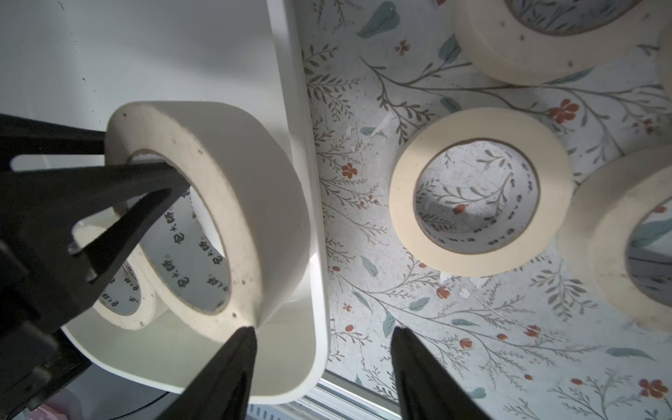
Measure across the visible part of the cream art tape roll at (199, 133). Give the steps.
Actual span ≈ 10.0 cm
Edges: (175, 102), (260, 324)
Span in the image = sqrt((260 - 175)^2 + (324 - 102)^2) = 238 px
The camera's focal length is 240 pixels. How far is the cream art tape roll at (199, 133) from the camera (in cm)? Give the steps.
Depth = focal length * actual span / span in the image = 240 * 10.0 / 238 = 10.1 cm
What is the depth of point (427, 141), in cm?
16.7
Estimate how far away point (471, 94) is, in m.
0.183
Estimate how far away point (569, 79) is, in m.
0.166
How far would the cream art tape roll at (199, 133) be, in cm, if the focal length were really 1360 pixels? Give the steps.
Depth = focal length * actual span / span in the image = 1360 * 10.0 / 238 = 57.1 cm
